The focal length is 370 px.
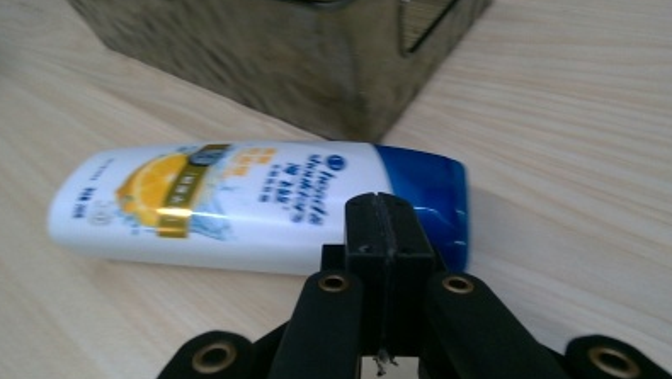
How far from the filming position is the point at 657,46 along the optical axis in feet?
0.608

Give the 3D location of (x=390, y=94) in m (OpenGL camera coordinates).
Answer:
(0.025, 0.044, -0.171)

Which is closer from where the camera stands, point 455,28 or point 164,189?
point 164,189

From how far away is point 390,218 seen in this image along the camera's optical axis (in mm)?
87

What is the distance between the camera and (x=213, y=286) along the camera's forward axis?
0.518ft

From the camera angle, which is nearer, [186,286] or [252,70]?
[186,286]

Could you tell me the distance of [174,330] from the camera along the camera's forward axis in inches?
5.89

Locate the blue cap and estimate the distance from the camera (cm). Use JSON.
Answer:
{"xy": [434, 196], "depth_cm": 11.3}

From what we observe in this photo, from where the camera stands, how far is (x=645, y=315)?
0.396 feet

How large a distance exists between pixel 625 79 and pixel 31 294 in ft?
0.993

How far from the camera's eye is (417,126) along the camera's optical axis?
0.187m

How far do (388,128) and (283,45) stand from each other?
0.222 ft

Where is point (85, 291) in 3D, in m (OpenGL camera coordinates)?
(-0.115, -0.047, -0.169)

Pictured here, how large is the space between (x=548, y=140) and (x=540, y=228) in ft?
0.153

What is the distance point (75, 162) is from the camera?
0.224m

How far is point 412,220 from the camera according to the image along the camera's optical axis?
0.282 feet

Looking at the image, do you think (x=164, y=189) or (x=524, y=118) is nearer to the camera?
(x=164, y=189)

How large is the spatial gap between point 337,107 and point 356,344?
0.405ft
